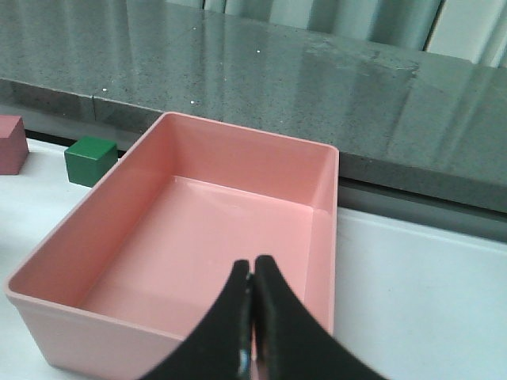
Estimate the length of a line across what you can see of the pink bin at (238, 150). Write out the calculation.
True span ~ 25.2 cm
Edges: (41, 243), (335, 251)
Span in pixels = sqrt((335 - 41)**2 + (251 - 243)**2) = 294 px
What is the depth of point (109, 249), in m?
0.43
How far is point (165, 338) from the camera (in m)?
0.27
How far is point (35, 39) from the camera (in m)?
0.70
